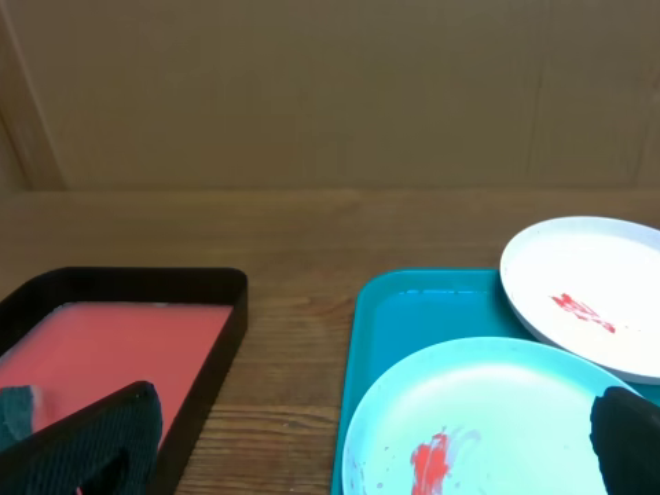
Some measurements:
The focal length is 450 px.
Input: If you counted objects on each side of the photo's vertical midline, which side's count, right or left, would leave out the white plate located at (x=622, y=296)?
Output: left
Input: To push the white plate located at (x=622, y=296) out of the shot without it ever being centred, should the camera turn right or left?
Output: left
